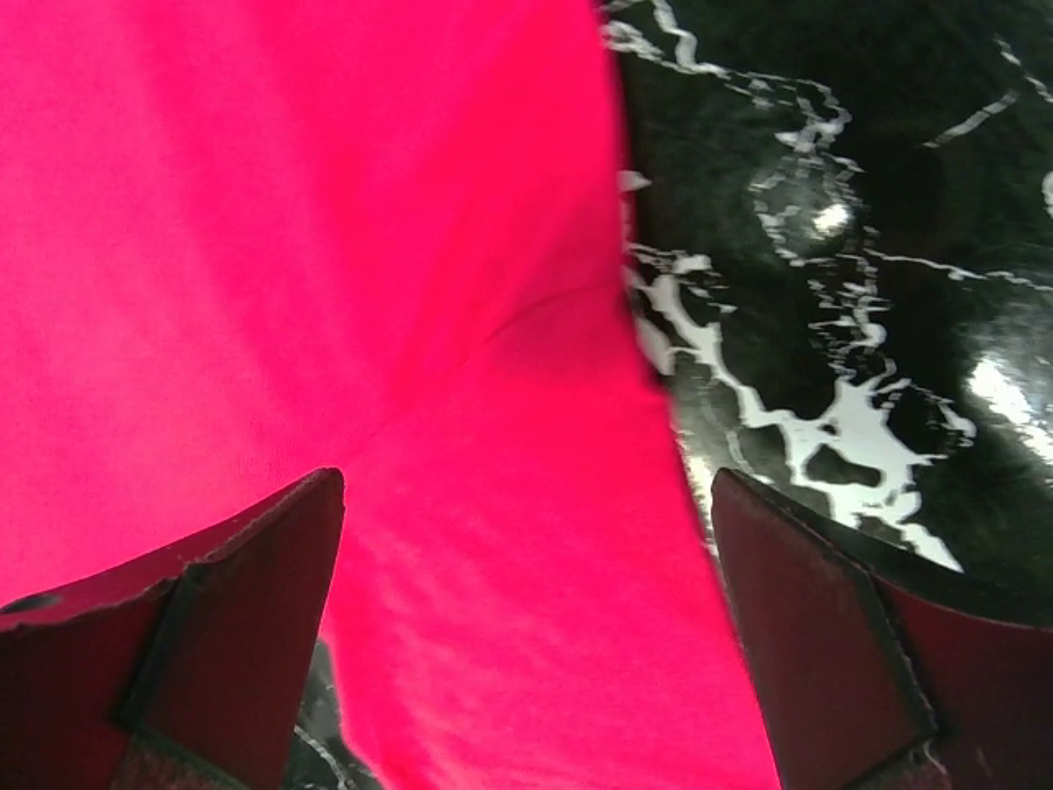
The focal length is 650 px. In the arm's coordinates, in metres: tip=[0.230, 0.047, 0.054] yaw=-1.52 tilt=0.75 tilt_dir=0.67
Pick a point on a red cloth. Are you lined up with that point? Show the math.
Red cloth: pixel (308, 234)
Going straight down, the gripper lands at: (593, 435)
Error right in the picture ≈ -0.095 m
Error up in the picture ≈ 0.055 m
Picture right, in the arm's axes = (cos(yaw), sin(yaw)) = (cos(-1.52), sin(-1.52)) = (0.051, -0.999)
Picture up, in the arm's axes = (-sin(yaw), cos(yaw)) = (0.999, 0.051)
Move = error right × picture right + error up × picture up = -0.095 × (0.051, -0.999) + 0.055 × (0.999, 0.051) = (0.050, 0.098) m
Target = tip + move = (0.230, 0.047) + (0.050, 0.098) = (0.280, 0.145) m
Distance to move = √(0.050² + 0.098²) = 0.110 m
Lined up (within 0.02 m)? 0.110 ≥ 0.02, so no
